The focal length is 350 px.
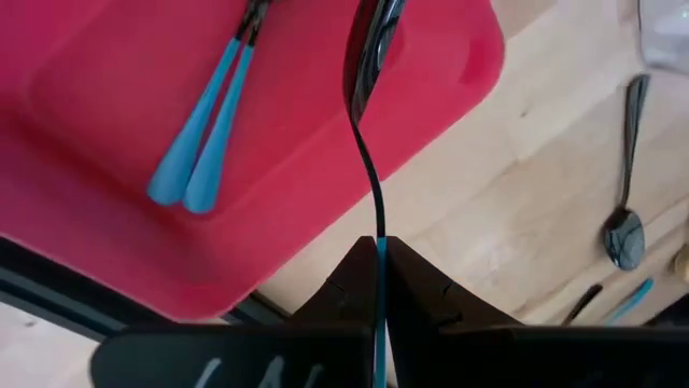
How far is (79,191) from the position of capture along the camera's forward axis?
156 mm

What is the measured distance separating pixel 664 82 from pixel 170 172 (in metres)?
0.367

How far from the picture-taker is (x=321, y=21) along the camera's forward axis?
6.87 inches

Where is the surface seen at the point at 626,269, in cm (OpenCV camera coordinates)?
(29.1, 7.6, 36.0)

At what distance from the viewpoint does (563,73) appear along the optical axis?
0.783 feet

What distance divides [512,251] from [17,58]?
1.175ft

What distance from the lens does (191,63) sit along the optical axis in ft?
0.544

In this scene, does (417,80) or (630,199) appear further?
(630,199)

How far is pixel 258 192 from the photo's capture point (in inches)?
8.18

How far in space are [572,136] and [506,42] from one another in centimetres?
10.8

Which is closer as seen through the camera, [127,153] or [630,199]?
[127,153]

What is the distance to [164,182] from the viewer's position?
188mm

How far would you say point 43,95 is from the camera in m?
0.153

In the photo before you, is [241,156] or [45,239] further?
[241,156]

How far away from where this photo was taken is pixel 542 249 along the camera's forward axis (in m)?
0.335

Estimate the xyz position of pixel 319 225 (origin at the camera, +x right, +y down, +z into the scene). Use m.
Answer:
(-0.013, 0.013, 0.160)

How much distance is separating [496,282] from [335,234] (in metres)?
0.189

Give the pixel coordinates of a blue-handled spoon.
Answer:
[373, 67]
